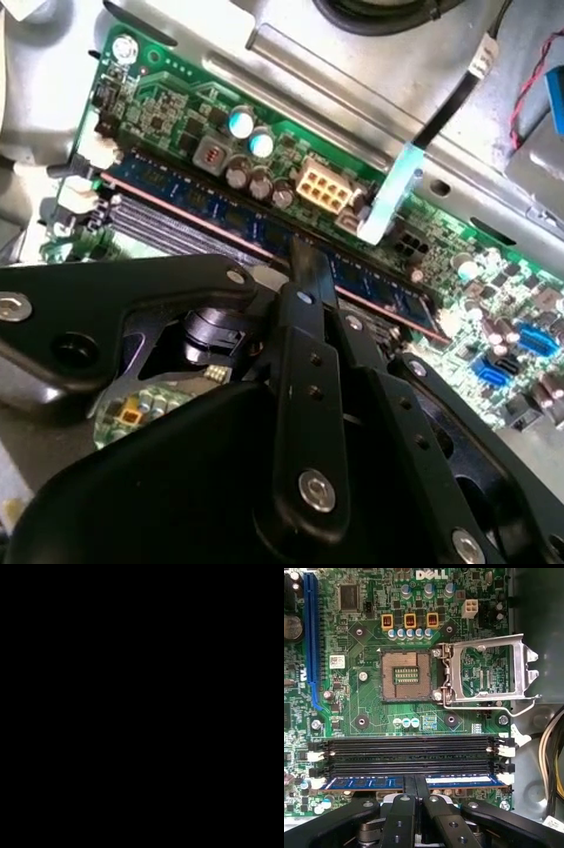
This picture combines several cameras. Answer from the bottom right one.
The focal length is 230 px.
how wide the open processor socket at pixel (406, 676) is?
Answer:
4.0 cm
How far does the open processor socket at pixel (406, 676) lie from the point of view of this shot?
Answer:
19.2 cm
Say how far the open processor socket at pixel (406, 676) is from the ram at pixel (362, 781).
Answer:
9.2 cm
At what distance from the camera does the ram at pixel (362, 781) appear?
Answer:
18.1 cm
